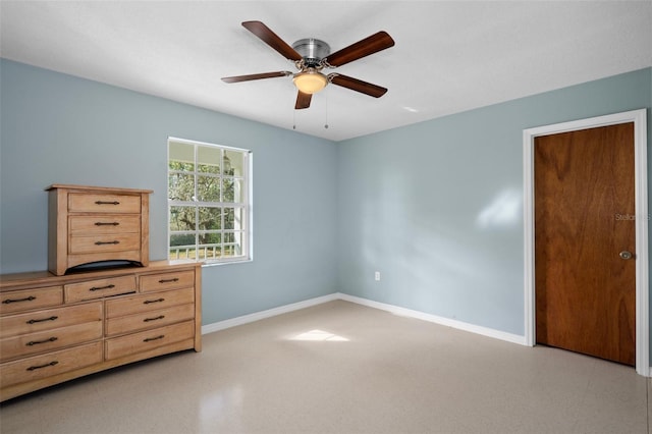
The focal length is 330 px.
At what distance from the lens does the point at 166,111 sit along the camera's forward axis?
11.3ft

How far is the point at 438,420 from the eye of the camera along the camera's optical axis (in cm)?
212

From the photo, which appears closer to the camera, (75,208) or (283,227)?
(75,208)

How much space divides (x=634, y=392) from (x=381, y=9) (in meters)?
3.28

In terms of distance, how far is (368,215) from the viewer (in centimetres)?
491

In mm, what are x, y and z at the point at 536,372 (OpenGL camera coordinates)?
(1791, -1323, -2773)

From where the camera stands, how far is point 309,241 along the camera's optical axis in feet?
16.0

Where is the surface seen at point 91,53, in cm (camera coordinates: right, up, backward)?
(-180, 125, -249)

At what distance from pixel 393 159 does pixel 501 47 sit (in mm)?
2247

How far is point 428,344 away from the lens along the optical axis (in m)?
3.38

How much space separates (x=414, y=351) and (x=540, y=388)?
1.05 metres

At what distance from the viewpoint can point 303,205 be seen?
15.7 ft

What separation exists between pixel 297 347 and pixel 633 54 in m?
3.76

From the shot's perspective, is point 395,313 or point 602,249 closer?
point 602,249

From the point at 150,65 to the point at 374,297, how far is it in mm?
3899

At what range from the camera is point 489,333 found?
3623 mm

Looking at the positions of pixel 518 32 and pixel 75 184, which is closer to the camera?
pixel 518 32

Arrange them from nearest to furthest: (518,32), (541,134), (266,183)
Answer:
(518,32) < (541,134) < (266,183)

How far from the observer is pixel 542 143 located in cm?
334

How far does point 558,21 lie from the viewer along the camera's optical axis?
2088 millimetres

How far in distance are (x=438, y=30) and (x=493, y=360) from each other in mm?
2828

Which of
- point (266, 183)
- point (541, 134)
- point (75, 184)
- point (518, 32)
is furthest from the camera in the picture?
point (266, 183)

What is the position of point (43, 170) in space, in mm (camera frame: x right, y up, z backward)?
(-2392, 392, -2756)
